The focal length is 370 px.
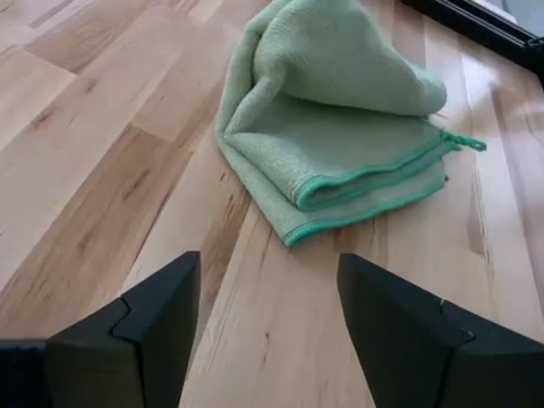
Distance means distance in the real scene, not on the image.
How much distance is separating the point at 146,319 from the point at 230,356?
0.123 metres

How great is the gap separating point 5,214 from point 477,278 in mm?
296

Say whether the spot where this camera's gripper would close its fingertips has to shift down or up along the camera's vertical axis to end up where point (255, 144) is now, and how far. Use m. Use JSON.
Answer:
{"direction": "up", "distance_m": 0.057}

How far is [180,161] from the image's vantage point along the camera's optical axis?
8.83 inches

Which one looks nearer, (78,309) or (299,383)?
(78,309)

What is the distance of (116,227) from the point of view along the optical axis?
0.610ft

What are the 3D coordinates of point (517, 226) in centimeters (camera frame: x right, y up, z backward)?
(20.5, -1.9, -32.1)

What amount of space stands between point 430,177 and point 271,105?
0.439 feet

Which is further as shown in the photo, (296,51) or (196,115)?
(196,115)

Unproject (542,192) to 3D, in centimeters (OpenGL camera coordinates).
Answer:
(25.6, 1.1, -36.7)

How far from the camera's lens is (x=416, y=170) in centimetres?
28.7

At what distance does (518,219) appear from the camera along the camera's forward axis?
0.328 m

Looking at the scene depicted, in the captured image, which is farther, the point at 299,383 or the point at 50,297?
the point at 299,383

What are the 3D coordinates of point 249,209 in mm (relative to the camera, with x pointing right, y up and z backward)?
(-14, -3, -225)

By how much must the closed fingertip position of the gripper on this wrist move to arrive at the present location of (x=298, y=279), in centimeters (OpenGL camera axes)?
(1.4, -2.3, -10.2)

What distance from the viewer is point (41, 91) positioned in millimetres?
211

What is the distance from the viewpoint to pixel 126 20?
0.274 m

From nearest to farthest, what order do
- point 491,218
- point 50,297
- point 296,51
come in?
point 50,297 < point 296,51 < point 491,218

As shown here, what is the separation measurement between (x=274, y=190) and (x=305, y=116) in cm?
8.1

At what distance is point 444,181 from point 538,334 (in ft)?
0.416

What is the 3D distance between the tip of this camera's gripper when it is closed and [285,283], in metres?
0.101

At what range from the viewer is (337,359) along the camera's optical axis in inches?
7.69

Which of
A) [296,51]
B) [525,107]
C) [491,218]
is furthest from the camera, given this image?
[525,107]

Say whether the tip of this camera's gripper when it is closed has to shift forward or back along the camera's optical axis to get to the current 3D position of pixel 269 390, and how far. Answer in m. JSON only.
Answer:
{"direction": "forward", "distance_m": 0.064}

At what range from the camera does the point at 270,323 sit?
0.191 m

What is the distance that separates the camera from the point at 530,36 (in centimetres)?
53.8

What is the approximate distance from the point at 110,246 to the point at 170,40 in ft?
0.594
